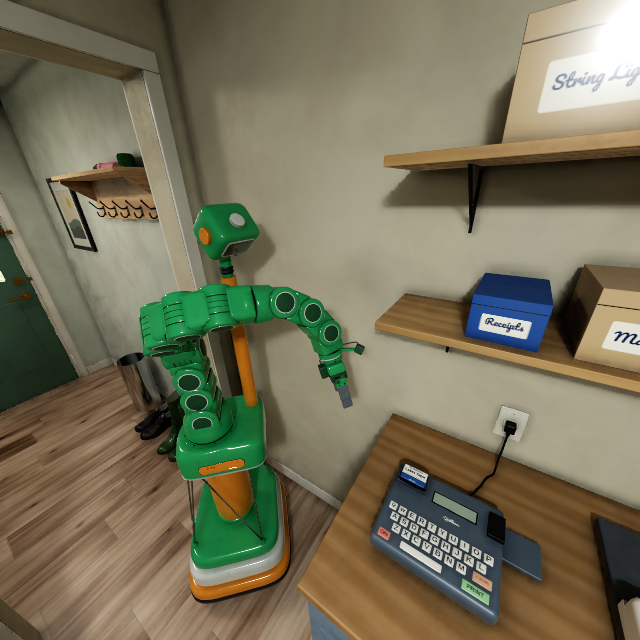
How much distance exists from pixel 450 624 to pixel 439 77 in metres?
1.174

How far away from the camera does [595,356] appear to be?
49.1cm

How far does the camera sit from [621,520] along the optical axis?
708mm

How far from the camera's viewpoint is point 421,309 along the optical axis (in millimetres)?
743

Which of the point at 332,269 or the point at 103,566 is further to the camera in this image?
the point at 103,566

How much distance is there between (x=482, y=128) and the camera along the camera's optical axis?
24.23 inches

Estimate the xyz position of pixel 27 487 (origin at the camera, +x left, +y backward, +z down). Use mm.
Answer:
(1891, -1761, 1083)

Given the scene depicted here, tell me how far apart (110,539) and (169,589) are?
1.565 feet

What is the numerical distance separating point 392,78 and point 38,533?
2.632 metres

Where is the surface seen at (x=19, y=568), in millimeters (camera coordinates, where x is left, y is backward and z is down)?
(1514, -1373, 1252)

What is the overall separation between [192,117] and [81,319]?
8.657 feet

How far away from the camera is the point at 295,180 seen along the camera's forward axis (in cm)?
92.7

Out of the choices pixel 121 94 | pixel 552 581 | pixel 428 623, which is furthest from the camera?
pixel 121 94

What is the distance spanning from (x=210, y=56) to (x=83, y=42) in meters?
0.356

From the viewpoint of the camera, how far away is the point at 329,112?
784 mm

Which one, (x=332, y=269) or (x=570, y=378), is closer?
(x=570, y=378)

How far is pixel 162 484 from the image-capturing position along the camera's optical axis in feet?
5.726

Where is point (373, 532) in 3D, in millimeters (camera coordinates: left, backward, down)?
(-130, -662, 516)

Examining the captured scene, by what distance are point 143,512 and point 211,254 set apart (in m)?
1.700

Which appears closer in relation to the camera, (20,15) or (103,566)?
(20,15)

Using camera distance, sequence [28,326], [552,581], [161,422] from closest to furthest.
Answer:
1. [552,581]
2. [161,422]
3. [28,326]

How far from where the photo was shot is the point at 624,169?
1.723 feet

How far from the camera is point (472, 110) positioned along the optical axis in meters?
0.613
